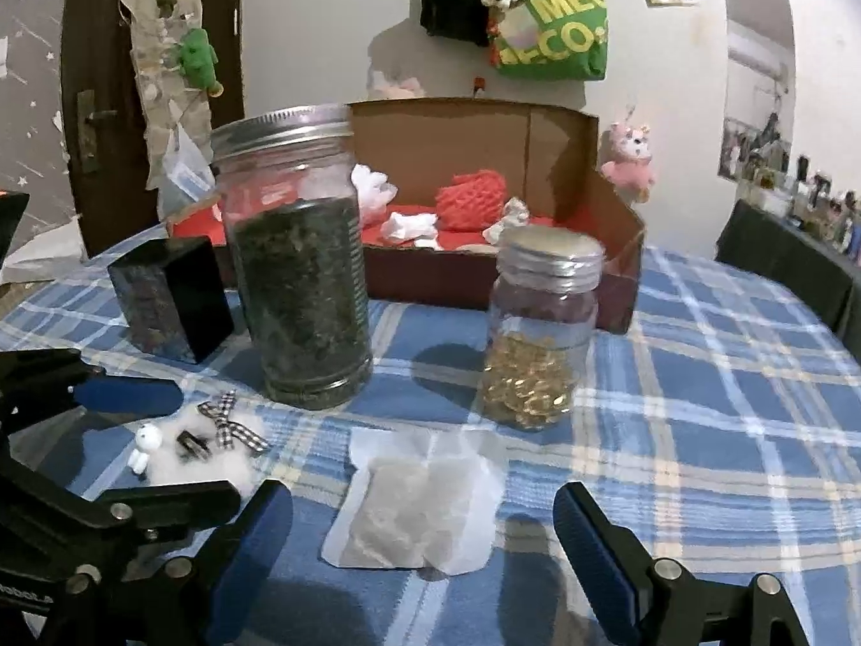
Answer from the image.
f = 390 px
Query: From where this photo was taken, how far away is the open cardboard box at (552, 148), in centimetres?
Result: 37.2 centimetres.
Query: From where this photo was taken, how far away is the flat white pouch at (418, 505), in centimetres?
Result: 13.1 centimetres.
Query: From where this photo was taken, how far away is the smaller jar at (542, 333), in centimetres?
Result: 14.2 centimetres.
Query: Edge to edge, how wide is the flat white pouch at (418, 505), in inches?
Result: It measures about 2.2 inches.
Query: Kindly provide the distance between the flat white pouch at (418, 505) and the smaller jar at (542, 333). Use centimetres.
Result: ~7.7 centimetres
